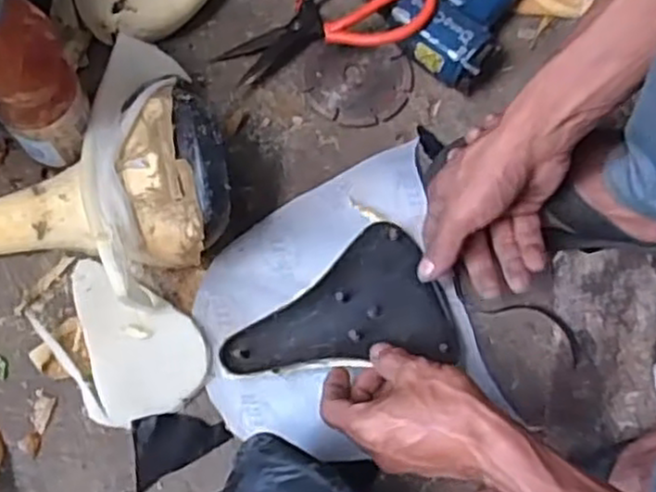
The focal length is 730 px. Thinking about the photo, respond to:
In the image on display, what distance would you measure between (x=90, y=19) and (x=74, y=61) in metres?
0.04

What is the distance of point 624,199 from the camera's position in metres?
0.57

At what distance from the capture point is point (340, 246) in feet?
2.01

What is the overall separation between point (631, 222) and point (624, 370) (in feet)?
0.40

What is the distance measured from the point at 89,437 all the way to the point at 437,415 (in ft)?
0.90

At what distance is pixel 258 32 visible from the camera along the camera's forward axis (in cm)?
66.1

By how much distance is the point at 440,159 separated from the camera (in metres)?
0.64

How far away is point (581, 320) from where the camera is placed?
62.6 centimetres

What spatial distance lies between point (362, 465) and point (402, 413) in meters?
0.11

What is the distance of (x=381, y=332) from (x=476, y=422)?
14.1 cm

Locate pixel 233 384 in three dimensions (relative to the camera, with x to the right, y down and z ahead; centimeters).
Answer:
(-7.7, 11.0, 57.7)

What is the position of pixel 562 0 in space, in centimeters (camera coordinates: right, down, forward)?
(21.5, -22.9, 70.0)

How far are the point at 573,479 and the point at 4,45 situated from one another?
1.408 feet

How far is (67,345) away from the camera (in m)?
0.56

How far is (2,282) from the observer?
0.58m

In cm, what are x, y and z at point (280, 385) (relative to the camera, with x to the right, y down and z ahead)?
(-4.0, 11.1, 57.8)

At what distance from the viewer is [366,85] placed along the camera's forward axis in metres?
0.66

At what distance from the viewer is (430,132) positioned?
25.96 inches
